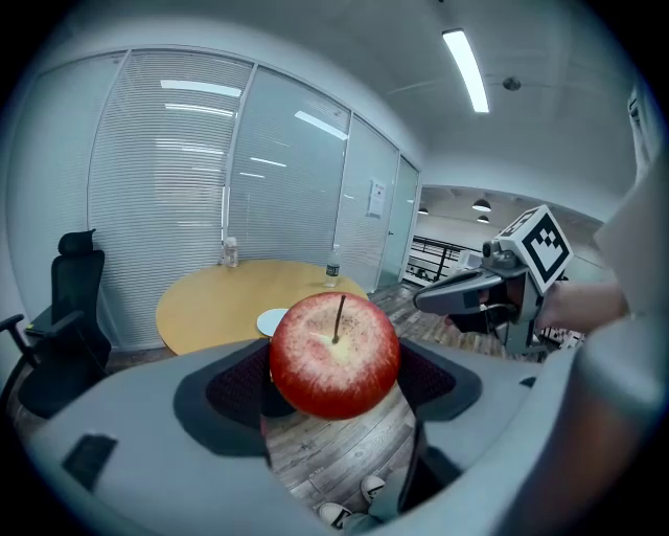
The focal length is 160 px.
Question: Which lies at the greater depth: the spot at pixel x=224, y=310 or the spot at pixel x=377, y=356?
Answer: Probably the spot at pixel x=224, y=310.

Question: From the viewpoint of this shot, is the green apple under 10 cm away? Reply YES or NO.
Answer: I can't spot any green apple.

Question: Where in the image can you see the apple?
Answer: x=335, y=354

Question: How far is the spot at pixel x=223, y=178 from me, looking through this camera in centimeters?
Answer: It's about 87.4 cm away.

